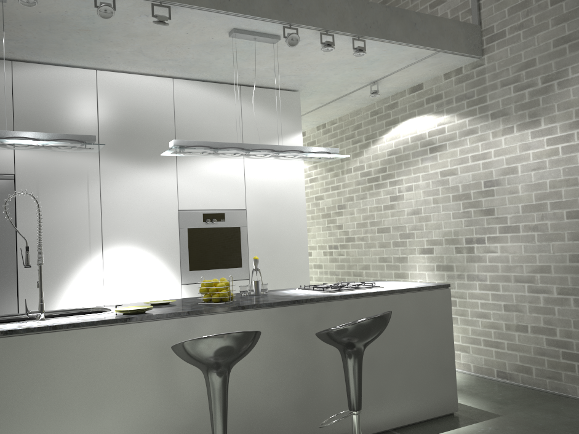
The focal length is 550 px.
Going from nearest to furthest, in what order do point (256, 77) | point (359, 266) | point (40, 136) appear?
1. point (40, 136)
2. point (256, 77)
3. point (359, 266)

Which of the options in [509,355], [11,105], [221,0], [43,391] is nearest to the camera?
[43,391]

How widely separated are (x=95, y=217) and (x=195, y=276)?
1.06m

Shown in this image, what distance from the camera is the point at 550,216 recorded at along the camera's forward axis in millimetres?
4532

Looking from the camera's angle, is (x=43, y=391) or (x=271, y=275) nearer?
(x=43, y=391)

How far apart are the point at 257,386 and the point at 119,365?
855 millimetres

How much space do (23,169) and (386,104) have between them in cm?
391

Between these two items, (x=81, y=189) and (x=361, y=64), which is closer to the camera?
(x=81, y=189)

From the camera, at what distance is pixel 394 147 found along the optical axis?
245 inches

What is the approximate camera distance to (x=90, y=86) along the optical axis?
4.82 metres

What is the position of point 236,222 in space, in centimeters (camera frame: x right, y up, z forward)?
(-52, -5, 540)

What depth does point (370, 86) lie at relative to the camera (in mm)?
5773

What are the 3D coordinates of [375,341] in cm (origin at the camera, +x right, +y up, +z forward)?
(60, -86, 378)

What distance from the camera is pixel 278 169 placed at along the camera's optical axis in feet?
18.6

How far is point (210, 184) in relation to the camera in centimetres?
530

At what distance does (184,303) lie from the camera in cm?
359

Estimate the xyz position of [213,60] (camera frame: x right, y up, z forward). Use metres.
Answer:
(-0.67, 1.38, 4.83)

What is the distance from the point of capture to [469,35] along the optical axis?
5048mm

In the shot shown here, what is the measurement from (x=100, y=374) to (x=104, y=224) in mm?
2144

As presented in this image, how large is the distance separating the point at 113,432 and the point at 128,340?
0.49 metres

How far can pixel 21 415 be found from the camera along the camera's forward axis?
8.84 ft

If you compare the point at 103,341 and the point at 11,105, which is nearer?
the point at 103,341

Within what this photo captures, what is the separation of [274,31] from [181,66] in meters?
1.09
